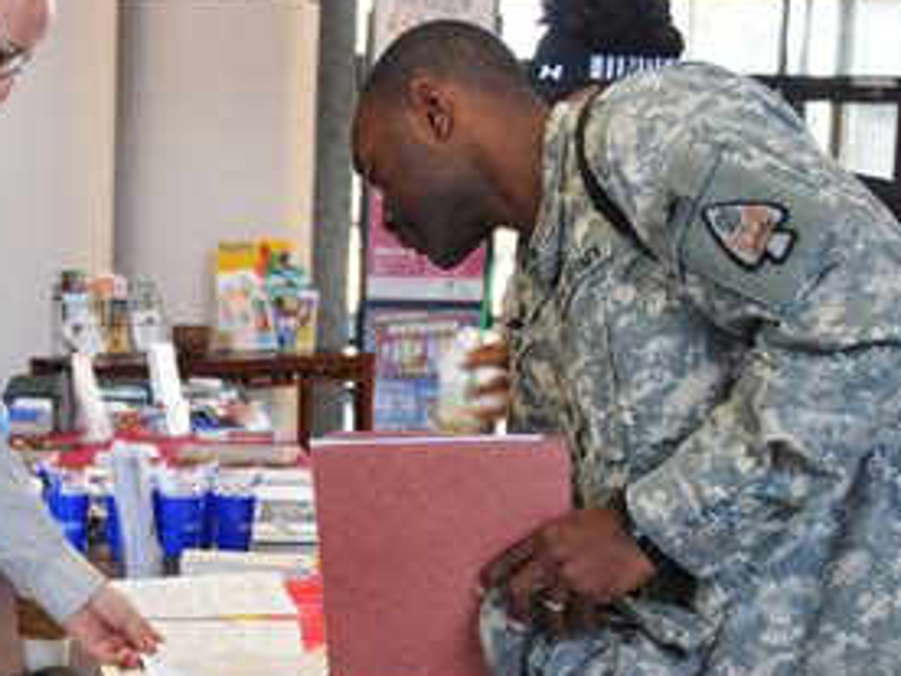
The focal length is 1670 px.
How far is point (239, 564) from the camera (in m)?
2.648
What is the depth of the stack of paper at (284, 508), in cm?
304.9
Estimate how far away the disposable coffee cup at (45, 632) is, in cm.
204.7
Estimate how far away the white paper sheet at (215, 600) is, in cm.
243.4
